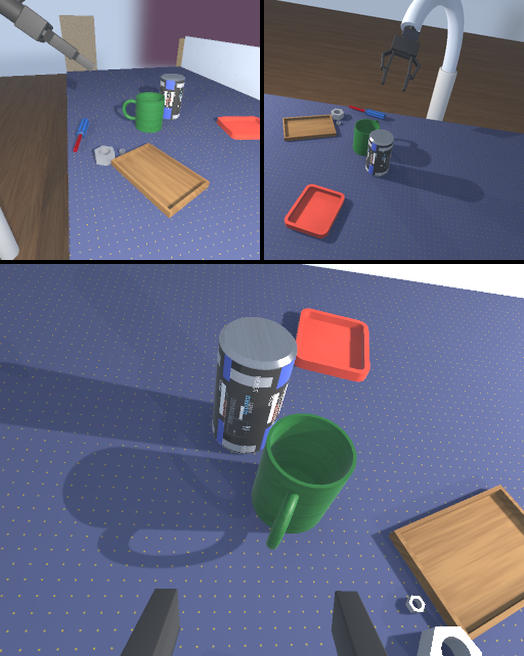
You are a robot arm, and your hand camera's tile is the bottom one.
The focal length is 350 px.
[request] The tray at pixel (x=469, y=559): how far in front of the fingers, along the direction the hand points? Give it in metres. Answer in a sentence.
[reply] To be level with the tray at pixel (x=469, y=559), the gripper must still advance 0.179 m.
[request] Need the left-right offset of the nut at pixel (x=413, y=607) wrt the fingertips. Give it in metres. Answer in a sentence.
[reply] The side offset from the fingertips to the nut at pixel (x=413, y=607) works out to 0.131 m right.
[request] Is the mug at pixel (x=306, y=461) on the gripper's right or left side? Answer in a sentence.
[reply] The lateral correction needed for the mug at pixel (x=306, y=461) is to the right.
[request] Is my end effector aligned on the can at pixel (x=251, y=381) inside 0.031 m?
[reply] no
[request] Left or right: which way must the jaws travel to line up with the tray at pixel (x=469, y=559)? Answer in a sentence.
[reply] The tray at pixel (x=469, y=559) is positioned to the gripper's right.
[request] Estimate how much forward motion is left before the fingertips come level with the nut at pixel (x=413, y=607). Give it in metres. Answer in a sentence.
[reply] Projected onto the approach axis, the distance from the fingertips to the nut at pixel (x=413, y=607) comes to 0.133 m.
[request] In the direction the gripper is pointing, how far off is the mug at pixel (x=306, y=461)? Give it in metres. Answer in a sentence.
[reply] In the gripper's forward direction, the gap from the tips to the mug at pixel (x=306, y=461) measures 0.218 m.
